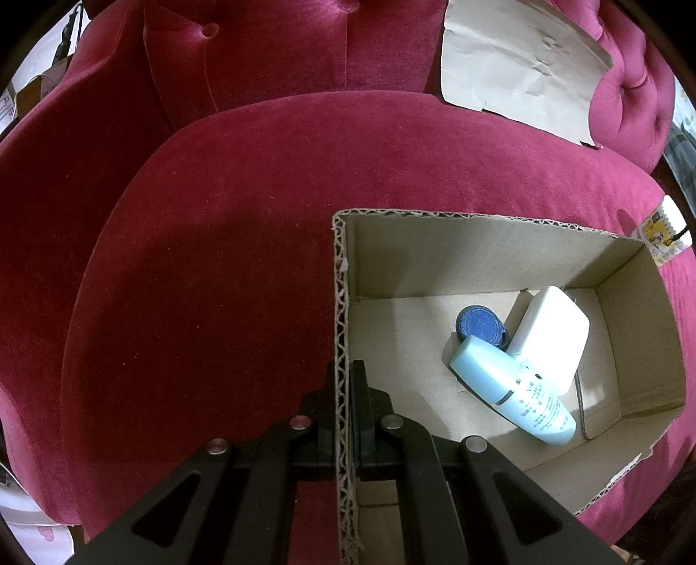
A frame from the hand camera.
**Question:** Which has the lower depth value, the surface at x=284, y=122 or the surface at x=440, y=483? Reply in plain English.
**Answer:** Looking at the surface at x=284, y=122 and the surface at x=440, y=483, the camera sits closer to the surface at x=440, y=483.

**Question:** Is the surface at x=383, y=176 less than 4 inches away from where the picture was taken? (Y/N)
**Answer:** N.

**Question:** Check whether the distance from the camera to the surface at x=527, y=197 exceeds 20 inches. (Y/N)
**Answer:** N.

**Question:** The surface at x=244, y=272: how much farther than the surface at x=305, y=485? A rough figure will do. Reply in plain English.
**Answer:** The surface at x=244, y=272 is more remote from the camera than the surface at x=305, y=485 by 2 inches.

